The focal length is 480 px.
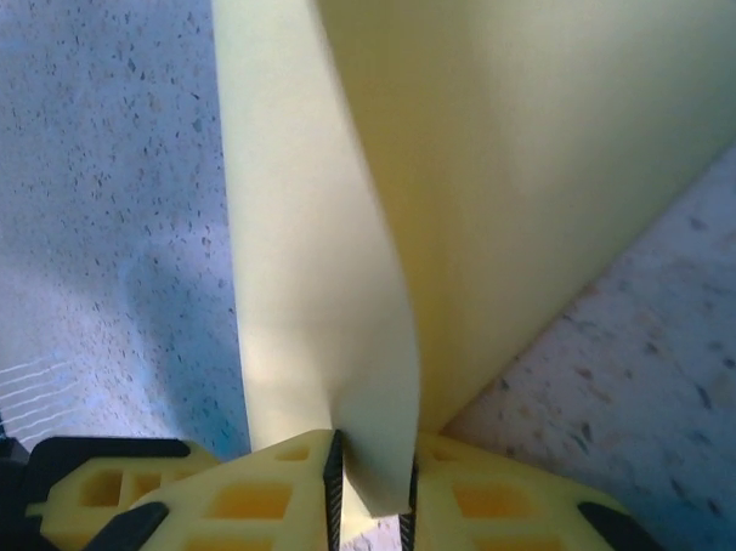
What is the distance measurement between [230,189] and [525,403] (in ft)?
0.24

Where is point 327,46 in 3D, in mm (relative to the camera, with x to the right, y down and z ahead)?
(-6, -36, 74)

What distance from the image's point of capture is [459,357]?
0.246 feet

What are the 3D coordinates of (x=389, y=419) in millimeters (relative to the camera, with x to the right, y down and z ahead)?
(4, 24, 80)

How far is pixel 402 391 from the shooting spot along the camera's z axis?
0.258 feet

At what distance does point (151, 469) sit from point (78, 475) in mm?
18

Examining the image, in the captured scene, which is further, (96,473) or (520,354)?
(96,473)

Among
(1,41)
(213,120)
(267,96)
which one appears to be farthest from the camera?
(1,41)

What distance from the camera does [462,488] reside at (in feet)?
0.22

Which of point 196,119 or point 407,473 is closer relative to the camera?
point 407,473

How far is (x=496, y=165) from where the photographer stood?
6.2cm

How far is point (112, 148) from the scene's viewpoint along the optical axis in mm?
167

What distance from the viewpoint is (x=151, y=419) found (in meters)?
0.20

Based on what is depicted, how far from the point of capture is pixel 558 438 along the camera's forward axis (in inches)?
2.92

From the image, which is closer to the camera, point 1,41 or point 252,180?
point 252,180

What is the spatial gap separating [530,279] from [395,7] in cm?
4.2

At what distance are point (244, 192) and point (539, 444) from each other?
7.2 centimetres

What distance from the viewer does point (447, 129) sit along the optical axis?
65 mm

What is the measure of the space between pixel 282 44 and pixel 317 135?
0.055ft

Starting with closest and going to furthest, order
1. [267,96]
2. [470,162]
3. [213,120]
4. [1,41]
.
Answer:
[470,162] < [267,96] < [213,120] < [1,41]

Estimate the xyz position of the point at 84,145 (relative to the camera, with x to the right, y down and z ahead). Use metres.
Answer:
(-0.112, -0.052, 0.185)

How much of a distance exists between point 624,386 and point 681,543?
23 mm

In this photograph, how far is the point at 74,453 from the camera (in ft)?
0.41
